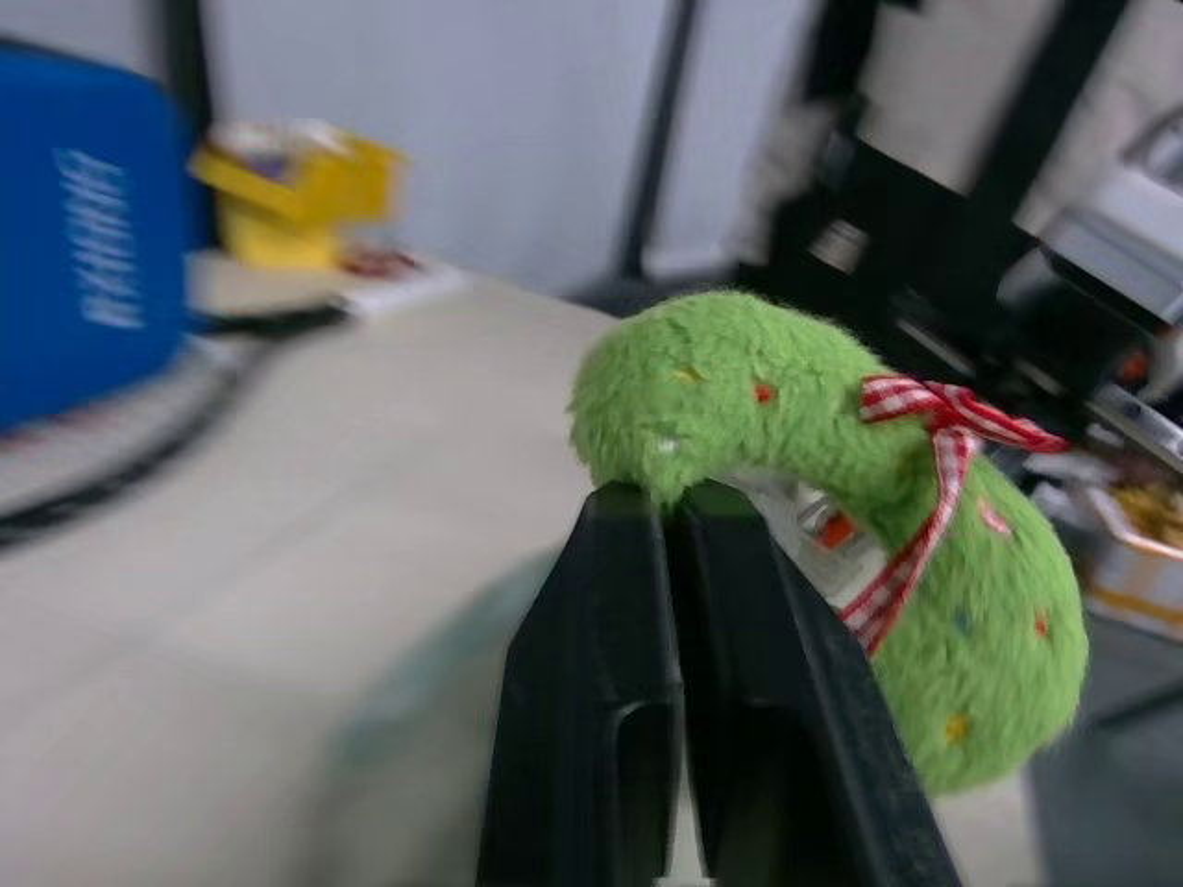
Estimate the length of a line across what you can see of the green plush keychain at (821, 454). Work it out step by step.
Physical size ≈ 8.3 cm
Endpoints: (659, 304), (1078, 693)
Size in the image = √((1078 − 659)² + (693 − 304)²) = 572 px
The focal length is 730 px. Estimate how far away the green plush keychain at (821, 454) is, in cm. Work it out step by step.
Depth = focal length × physical size ÷ size in the image = 730 × 8.3 ÷ 572 = 10.6 cm
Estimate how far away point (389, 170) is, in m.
0.80
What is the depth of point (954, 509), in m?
0.10
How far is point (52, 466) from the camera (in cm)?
37.7
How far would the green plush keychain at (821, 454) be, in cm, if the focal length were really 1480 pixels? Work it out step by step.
Depth = focal length × physical size ÷ size in the image = 1480 × 8.3 ÷ 572 = 21.5 cm
